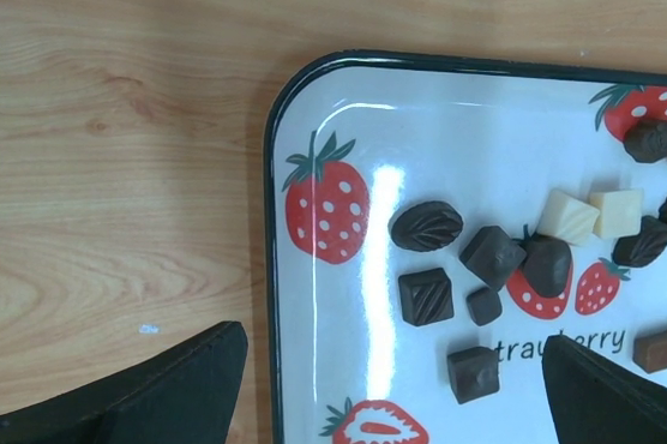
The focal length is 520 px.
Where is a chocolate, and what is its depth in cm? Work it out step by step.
Location: (428, 223)
Opposite edges: (396, 243), (457, 212)
Apparent size = √((457 - 396)² + (243 - 212)²) = 68 px
Physical size ≈ 3.5 cm
Distance = focal length · physical size / apparent size = 520 · 3.5 / 68 = 26.8 cm
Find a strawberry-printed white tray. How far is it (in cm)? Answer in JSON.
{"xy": [404, 130], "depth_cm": 25.5}
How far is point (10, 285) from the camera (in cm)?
22.5
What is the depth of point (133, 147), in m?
0.224
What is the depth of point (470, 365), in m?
0.292
